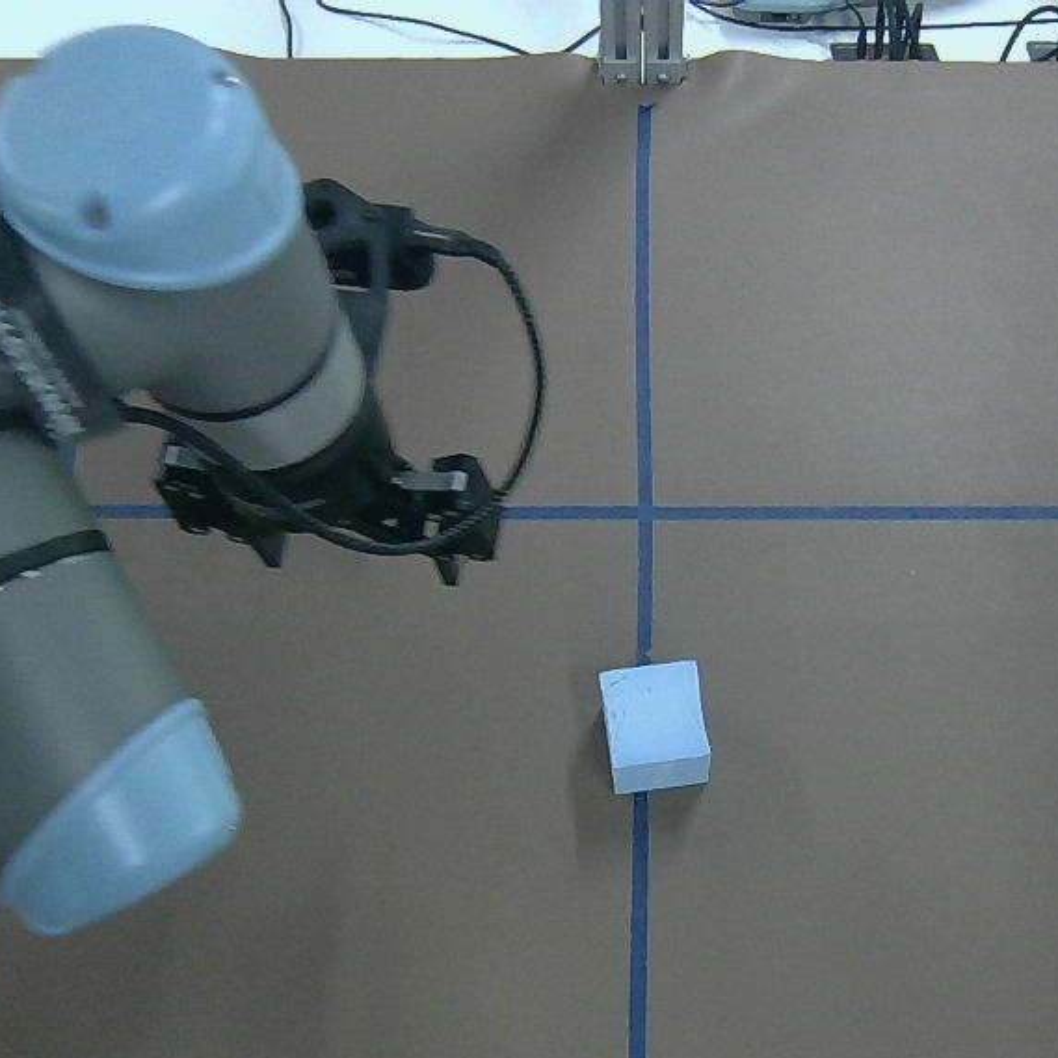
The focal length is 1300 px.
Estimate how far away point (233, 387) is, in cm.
43.5
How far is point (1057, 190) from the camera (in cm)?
100.1
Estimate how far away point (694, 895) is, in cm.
80.5
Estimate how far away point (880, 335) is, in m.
0.951
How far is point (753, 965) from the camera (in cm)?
79.2
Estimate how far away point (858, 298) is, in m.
0.969
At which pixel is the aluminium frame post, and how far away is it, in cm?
(640, 43), 98.9 cm
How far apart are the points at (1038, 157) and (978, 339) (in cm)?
18.5
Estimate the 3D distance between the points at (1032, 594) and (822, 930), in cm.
27.6
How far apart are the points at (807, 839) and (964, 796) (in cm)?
10.4
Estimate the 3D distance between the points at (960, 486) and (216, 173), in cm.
63.6
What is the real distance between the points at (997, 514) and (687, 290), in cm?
28.5
